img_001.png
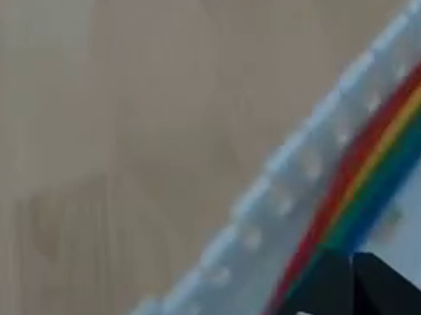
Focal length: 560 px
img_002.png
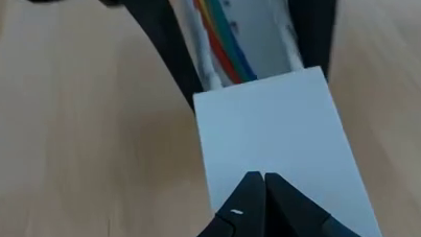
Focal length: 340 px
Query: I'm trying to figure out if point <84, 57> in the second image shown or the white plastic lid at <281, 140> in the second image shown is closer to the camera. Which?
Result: The white plastic lid at <281, 140> in the second image shown
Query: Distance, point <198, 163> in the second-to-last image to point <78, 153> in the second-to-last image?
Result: 48 mm
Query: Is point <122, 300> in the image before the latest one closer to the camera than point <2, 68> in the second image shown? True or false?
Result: True
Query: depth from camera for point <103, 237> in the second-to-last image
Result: 206 mm
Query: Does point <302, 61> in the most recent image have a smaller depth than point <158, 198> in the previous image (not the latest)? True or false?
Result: True
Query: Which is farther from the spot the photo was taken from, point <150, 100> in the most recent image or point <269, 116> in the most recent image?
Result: Point <150, 100> in the most recent image
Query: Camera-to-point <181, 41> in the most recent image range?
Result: 127 mm
